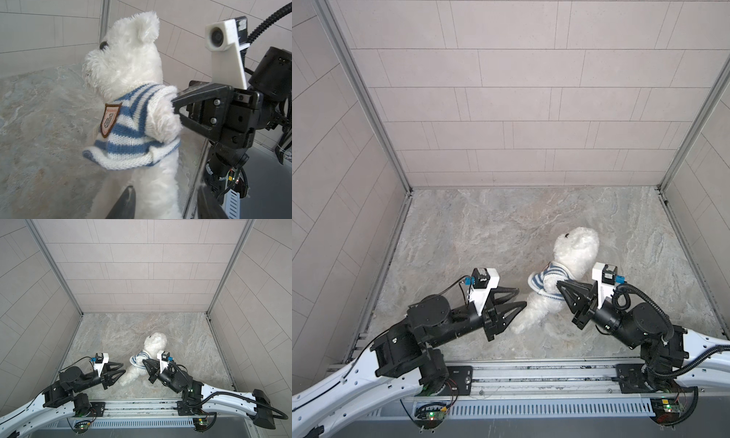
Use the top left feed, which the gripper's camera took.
to reach the brown-edged shield badge seen at <109, 119> do the jaws go right? Return JSON.
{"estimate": false}
Robot, how far forward along the tool axis is the brown-edged shield badge seen at <109, 119> from your fingertips? I need it in cm. Return JSON.
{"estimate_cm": 6.9}
From the gripper's perspective, how far above or below its aim is the brown-edged shield badge seen at <109, 119>? I need it in cm. Return JSON. Use signs: + is up.
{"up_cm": 0.4}
